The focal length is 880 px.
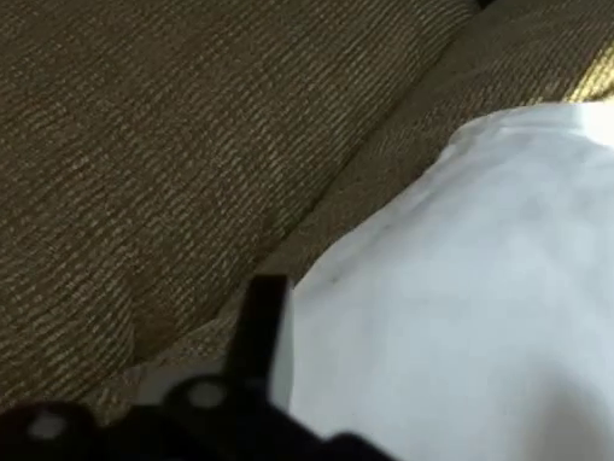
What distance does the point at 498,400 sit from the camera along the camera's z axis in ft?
0.70

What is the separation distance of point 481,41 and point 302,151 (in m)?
0.10

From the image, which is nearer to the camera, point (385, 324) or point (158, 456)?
point (158, 456)

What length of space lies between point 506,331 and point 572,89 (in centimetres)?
14.0

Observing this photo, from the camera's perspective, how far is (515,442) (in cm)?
20.7

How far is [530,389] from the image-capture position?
0.698 feet

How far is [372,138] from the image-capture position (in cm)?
40.9

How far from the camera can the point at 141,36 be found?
0.39 metres

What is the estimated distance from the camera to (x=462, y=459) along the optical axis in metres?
0.21

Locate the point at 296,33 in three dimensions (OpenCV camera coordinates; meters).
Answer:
(-0.005, -0.092, 0.413)

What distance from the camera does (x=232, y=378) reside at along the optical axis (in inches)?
4.84

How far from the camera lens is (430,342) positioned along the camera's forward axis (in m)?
0.23

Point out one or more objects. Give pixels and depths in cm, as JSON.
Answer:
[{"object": "white cloth", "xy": [497, 298], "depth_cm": 22.8}]

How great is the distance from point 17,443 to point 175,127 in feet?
0.89

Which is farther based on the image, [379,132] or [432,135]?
[379,132]

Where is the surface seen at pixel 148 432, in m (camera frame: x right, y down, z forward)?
(-0.020, 0.026, 0.115)

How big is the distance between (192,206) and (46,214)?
5.7 cm

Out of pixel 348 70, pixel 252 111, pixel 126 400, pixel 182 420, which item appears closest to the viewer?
pixel 182 420
